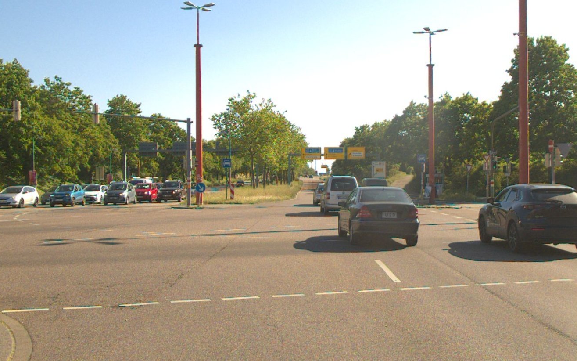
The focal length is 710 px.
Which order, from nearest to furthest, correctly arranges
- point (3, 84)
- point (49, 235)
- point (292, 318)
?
point (292, 318)
point (49, 235)
point (3, 84)

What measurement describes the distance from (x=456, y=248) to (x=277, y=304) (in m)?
8.57

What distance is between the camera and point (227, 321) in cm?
820

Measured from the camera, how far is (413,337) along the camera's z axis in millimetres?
7290

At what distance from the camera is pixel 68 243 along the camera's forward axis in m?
17.6

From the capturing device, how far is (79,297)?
9.82m

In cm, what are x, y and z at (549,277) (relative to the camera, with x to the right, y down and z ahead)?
(441, 156, 1192)

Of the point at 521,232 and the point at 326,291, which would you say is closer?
the point at 326,291

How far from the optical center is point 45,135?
74.7 m

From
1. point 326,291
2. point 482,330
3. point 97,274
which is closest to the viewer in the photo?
point 482,330

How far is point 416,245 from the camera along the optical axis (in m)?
17.4

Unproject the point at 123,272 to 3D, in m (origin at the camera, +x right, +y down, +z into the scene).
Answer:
(-2.86, 1.51, 12.32)

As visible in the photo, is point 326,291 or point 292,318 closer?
point 292,318

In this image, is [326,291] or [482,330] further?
[326,291]

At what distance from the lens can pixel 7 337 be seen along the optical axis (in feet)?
23.8

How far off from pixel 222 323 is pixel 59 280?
15.0 feet

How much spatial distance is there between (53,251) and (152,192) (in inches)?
1614

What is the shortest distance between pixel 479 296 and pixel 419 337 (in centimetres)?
298

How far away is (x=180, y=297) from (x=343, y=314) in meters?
2.51

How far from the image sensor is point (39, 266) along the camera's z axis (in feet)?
42.5

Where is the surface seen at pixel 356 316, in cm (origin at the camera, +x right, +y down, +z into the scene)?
(80, 154, 840)

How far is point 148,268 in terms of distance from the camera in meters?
12.7

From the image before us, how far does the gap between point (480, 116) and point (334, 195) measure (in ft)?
135
